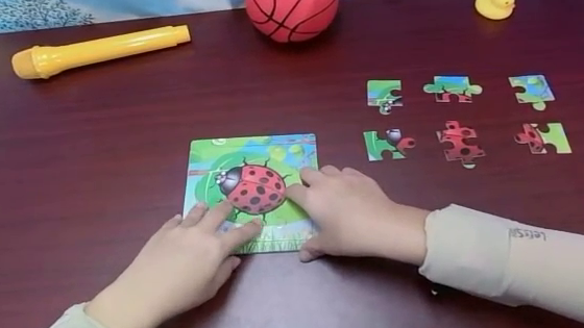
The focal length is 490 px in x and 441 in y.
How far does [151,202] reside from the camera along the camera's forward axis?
55.7cm

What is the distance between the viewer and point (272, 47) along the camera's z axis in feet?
2.151

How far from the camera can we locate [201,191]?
0.557m

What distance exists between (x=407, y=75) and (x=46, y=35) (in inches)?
21.01

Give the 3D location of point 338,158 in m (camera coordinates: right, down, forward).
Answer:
(0.053, -0.008, 0.568)

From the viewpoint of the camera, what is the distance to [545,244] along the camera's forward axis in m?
0.382

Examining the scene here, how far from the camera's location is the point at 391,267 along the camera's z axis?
51.3cm

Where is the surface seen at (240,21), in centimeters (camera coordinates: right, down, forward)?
(-7.6, -23.3, 69.0)

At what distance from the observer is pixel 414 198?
21.15 inches

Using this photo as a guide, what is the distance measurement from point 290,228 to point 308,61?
254 millimetres

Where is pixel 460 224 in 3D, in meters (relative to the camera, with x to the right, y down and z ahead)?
(0.129, 0.050, 0.392)

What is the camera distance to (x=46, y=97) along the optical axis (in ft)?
2.132

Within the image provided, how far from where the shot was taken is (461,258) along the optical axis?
38.4 cm

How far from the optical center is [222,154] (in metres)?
0.575
